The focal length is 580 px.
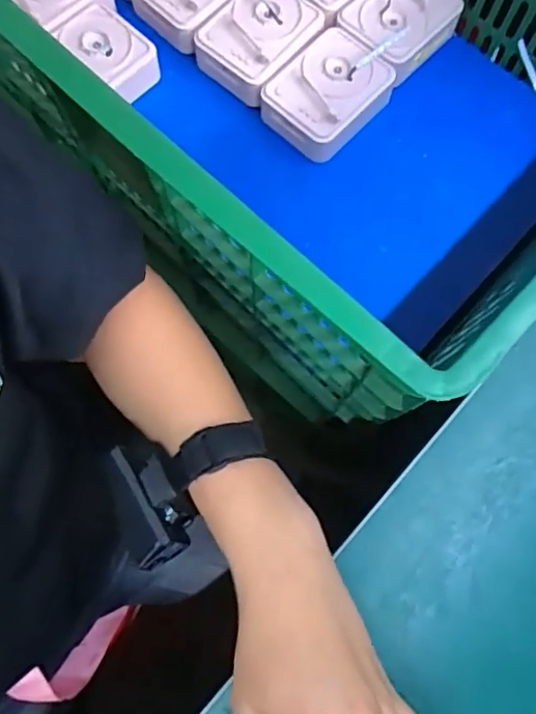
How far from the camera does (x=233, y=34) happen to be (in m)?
0.615

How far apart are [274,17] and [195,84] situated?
113mm

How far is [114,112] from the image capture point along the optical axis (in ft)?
1.211

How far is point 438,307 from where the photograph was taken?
55.1 cm

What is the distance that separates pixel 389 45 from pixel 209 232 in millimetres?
337

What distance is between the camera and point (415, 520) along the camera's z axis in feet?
1.268

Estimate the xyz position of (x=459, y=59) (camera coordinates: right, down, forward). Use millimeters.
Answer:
(227, -353, 664)

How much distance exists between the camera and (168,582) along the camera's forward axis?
557 mm

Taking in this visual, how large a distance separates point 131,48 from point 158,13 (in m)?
0.059

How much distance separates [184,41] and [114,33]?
0.077 m

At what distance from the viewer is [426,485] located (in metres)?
0.392

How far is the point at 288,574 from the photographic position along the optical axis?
31.1 centimetres

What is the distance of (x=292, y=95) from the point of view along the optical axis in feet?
1.971

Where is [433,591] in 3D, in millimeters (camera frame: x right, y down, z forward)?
(106, 147, 378)

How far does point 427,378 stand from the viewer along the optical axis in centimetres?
33.7

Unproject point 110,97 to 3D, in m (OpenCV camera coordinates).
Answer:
(-0.103, -0.171, 0.373)

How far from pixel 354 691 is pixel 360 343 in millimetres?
177

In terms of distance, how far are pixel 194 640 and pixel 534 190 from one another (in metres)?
0.783
